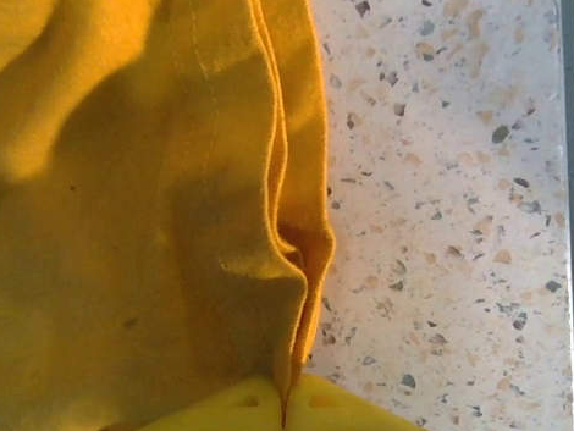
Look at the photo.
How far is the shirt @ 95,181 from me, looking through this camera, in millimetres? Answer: 105
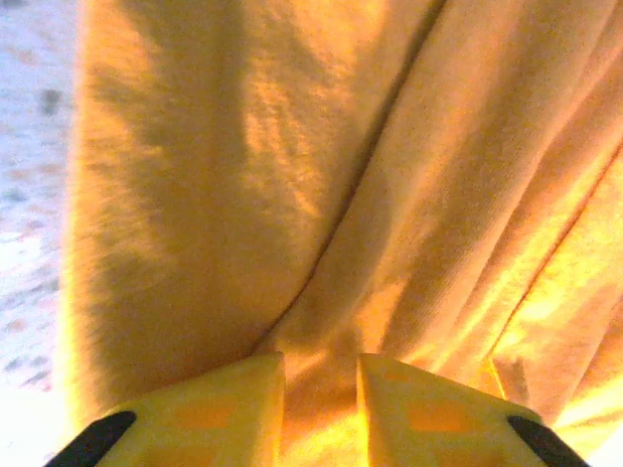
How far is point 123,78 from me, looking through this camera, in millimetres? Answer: 65
